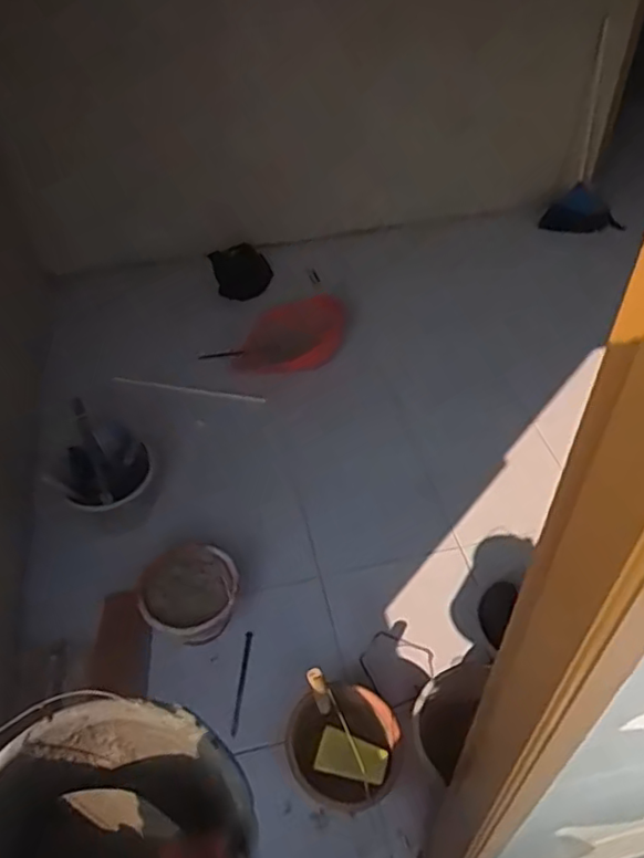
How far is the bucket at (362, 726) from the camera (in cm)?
143.4
